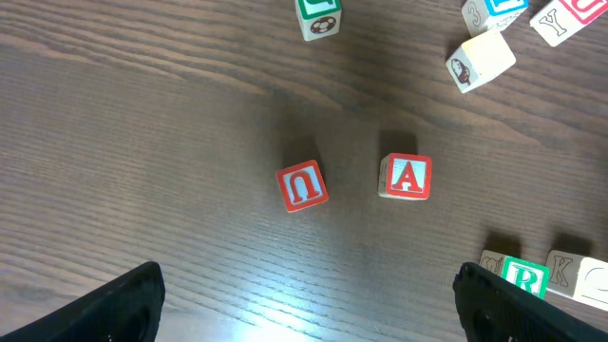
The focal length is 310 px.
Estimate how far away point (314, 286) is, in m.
0.236
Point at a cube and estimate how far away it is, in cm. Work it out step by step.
Pixel: (298, 179)
Edges: (295, 165), (308, 206)
Apparent size = sqrt((308 - 295)^2 + (206 - 165)^2) = 43 px
True size ≈ 3.0 cm
Distance from the camera = focal length * true size / apparent size = 310 * 3.0 / 43 = 21.6 cm
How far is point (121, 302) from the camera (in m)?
0.077
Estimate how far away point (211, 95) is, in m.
0.256
